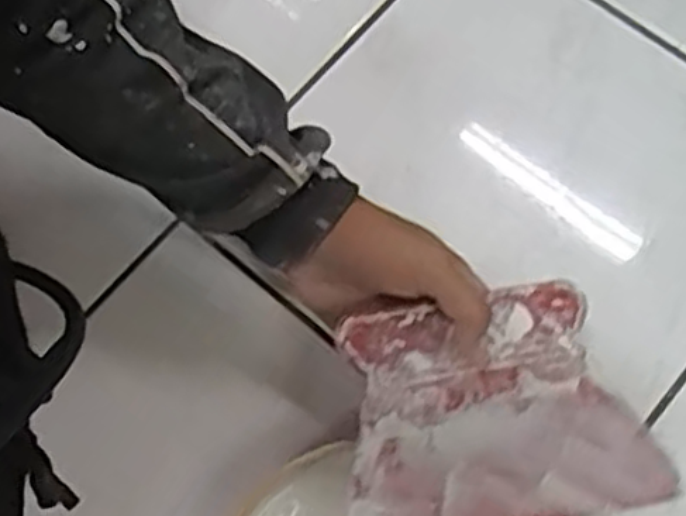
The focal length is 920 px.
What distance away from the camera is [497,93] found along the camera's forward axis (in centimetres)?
63.9

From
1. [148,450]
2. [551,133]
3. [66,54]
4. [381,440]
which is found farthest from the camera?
[551,133]

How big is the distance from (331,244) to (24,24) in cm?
18.3

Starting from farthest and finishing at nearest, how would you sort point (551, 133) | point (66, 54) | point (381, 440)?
point (551, 133) → point (381, 440) → point (66, 54)

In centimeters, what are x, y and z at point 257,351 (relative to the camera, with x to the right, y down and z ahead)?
(-5.3, 5.7, 56.6)

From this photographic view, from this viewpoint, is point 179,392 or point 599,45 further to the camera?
point 599,45

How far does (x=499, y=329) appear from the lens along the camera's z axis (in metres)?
0.49

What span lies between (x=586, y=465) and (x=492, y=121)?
0.842 feet

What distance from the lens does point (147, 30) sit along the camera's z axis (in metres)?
0.43

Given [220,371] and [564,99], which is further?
[564,99]

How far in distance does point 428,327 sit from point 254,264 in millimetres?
152

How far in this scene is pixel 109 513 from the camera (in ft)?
1.77

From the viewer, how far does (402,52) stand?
25.59 inches

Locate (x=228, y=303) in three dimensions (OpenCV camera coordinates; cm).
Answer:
(-7.1, 2.9, 57.7)

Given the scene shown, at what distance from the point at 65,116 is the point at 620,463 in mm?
325

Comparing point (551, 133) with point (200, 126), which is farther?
point (551, 133)

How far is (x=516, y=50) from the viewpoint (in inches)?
25.30

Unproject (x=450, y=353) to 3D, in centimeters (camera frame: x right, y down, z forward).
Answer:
(5.5, 4.9, 47.8)

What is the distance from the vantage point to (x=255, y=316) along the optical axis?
0.58m

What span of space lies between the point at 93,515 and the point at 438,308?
0.24 meters

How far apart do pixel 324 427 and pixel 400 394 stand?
100 mm

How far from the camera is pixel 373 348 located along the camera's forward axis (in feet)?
1.55

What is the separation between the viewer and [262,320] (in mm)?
574
